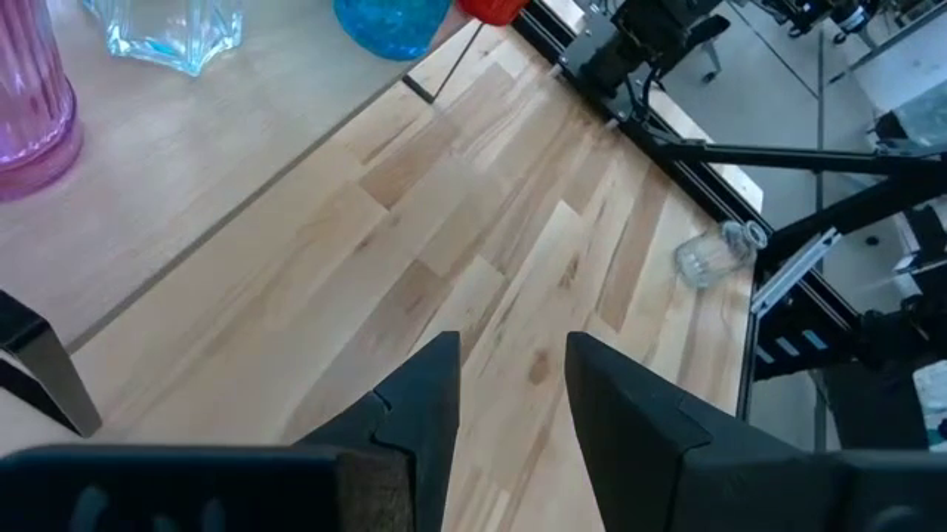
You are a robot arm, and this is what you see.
How far ahead, along the approach direction, is the ribbed pink vase from the gripper fingers? Roughly is fine. Still 0.07 m.
Is the ribbed pink vase found on the right side of the jaws from the camera's view? no
